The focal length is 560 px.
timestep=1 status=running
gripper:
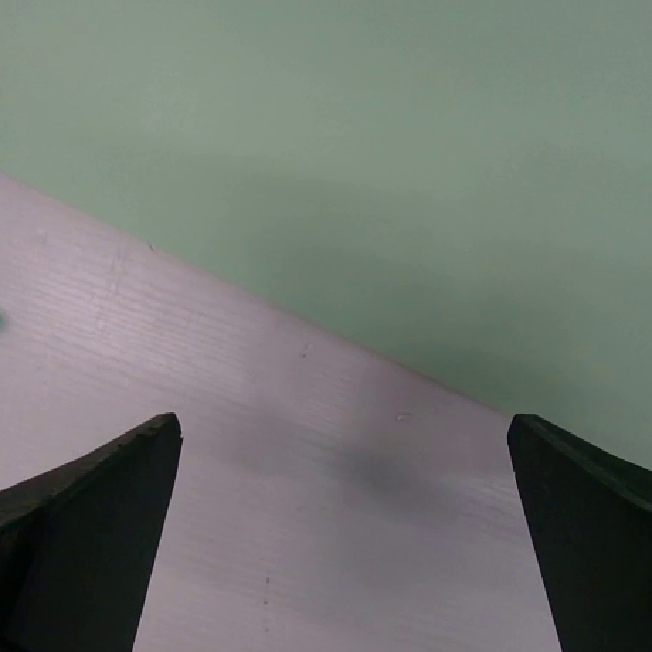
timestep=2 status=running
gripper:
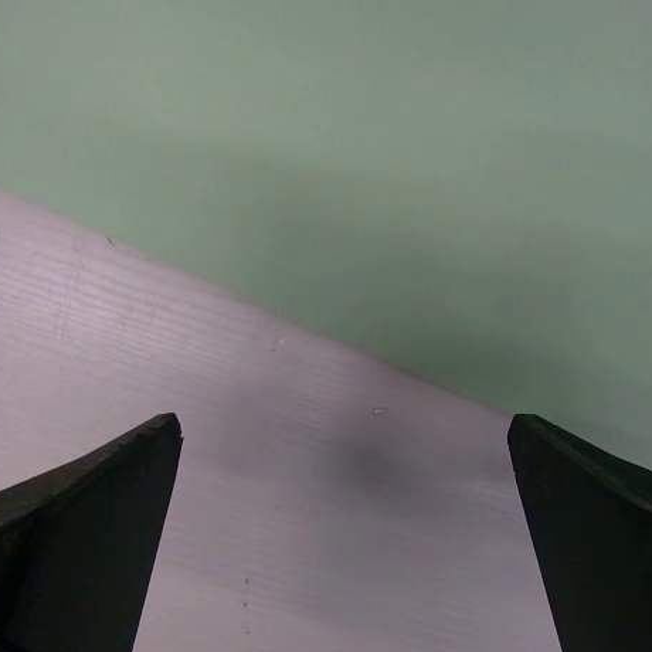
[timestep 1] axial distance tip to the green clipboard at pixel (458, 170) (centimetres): 7.4
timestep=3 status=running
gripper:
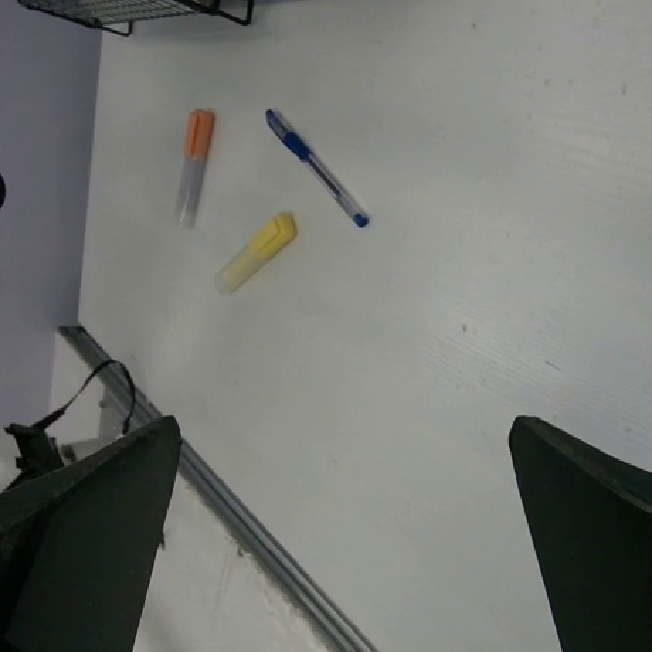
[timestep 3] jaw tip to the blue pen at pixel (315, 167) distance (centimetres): 33.3
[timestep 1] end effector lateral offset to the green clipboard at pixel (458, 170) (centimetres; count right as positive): 3.7
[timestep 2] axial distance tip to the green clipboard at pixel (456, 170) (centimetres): 6.5
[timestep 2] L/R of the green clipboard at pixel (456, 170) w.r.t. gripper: right
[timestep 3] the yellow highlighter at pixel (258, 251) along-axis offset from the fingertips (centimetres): 30.2
